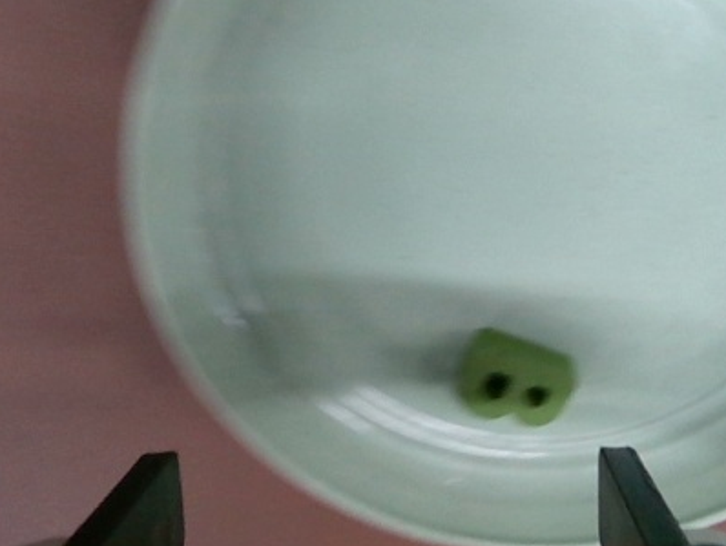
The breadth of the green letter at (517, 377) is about 3.2 cm.
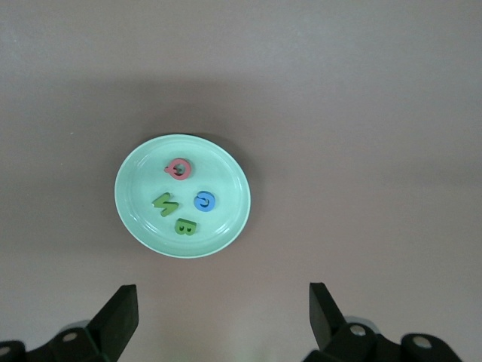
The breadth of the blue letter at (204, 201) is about 3.2 cm.
